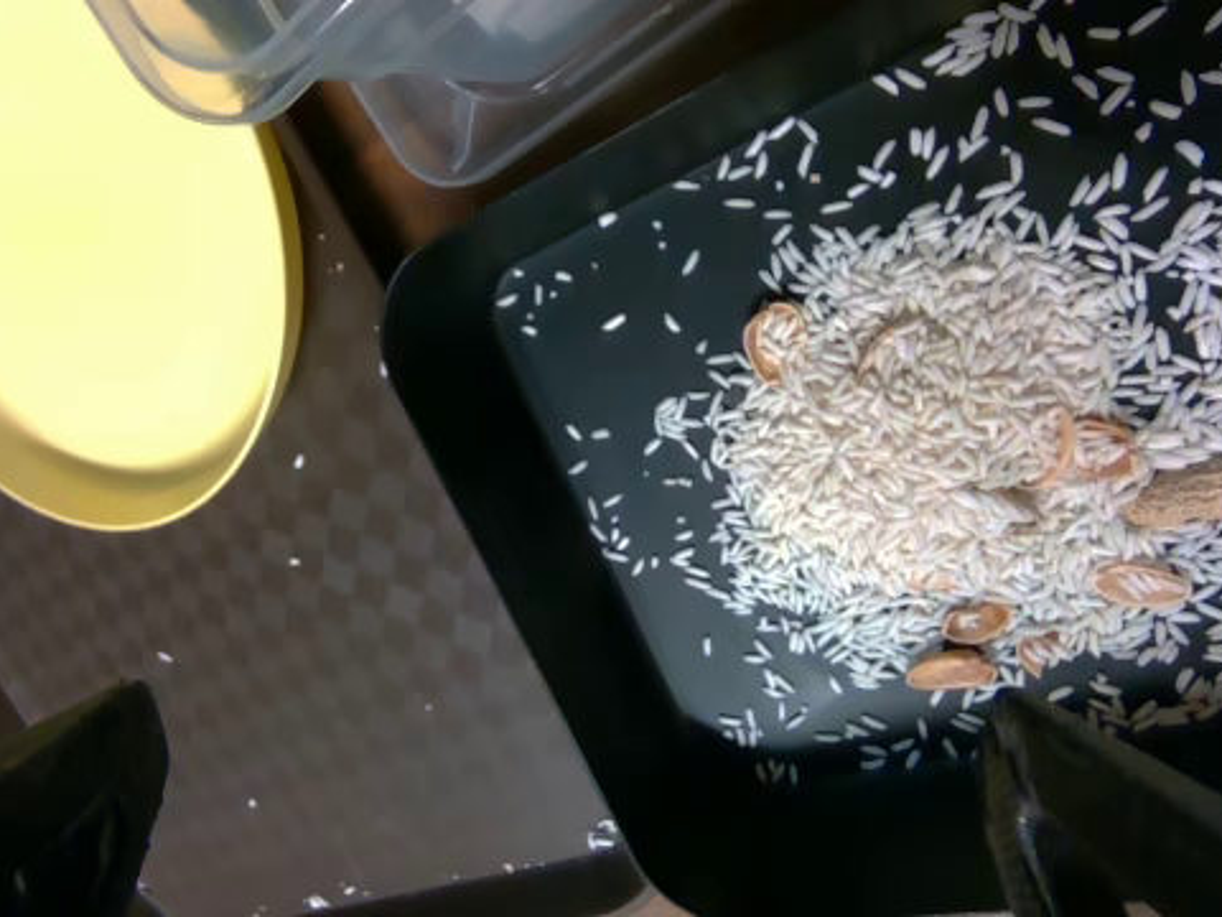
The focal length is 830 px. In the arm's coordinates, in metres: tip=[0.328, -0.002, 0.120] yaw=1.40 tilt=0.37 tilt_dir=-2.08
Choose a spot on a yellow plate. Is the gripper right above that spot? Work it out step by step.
Yellow plate: at (67, 225)
Spot straight below the gripper: (735, 450)
Offset right in the image ≈ -0.220 m
Offset up in the image ≈ 0.051 m
Image right, in the arm's axes = (cos(yaw), sin(yaw)) = (cos(1.40), sin(1.40)) = (0.170, 0.985)
Image up, in the arm's axes = (-sin(yaw), cos(yaw)) = (-0.985, 0.170)
Move = offset right · image right + offset up · image up = -0.220 · (0.170, 0.985) + 0.051 · (-0.985, 0.170) = (-0.088, -0.208) m
New position = tip + move = (0.328, -0.002) + (-0.088, -0.208) = (0.240, -0.210) m
Length of the move = √((-0.088)² + (-0.208)²) = 0.226 m
Lined up (within 0.02 m)? 0.226 ≥ 0.02, so no
